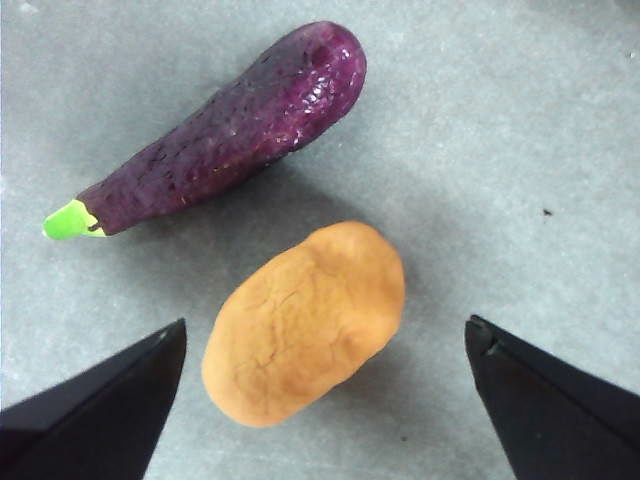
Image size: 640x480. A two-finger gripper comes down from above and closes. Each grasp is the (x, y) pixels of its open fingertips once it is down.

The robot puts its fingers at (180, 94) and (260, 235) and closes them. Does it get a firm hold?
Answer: Yes

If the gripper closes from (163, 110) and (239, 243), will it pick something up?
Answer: Yes

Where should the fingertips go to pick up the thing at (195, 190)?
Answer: [[214, 78], [239, 226]]

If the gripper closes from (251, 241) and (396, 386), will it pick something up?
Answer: Yes

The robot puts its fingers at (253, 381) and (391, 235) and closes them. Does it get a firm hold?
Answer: No

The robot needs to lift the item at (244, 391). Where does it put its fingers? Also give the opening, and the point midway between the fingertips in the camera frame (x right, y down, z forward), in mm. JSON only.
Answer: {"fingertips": [[258, 247], [368, 393]], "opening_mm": 77, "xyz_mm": [-7, 32, 192]}

